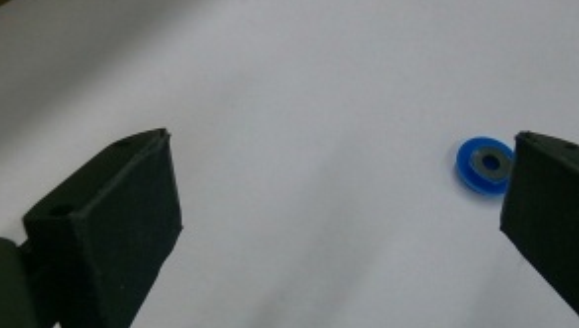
(1) Estimate how far from the lens point (x=99, y=285) is.
[A] 19.0cm [B] 7.3cm [C] 11.8cm
Solution: B
(2) Can you estimate how far point (x=285, y=83) is from point (x=376, y=157)?
[A] 11.3cm [B] 5.9cm [C] 41.8cm [D] 21.7cm
Solution: B
(3) What's the range from the camera to point (x=376, y=157)?
[A] 11.2cm [B] 19.4cm
Solution: B
(4) How far away does point (x=317, y=155) sit from the point where this was shot?
[A] 9.0cm [B] 19.4cm
Solution: B
(5) How distant is point (x=477, y=4) from point (x=376, y=220)?
[A] 30.0cm [B] 21.4cm [C] 15.3cm [D] 10.9cm
Solution: C
